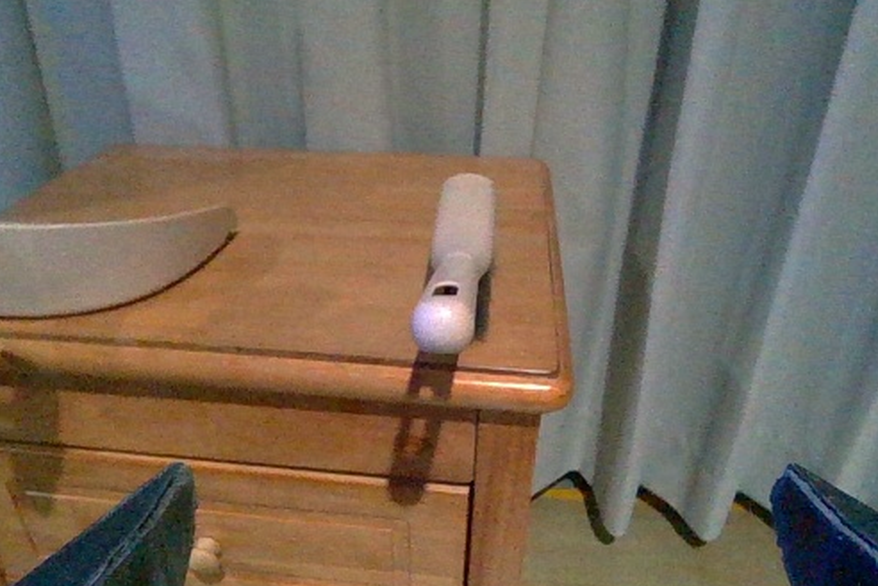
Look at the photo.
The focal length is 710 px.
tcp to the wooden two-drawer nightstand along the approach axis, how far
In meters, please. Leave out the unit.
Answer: 0.28
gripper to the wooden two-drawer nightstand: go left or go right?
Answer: left
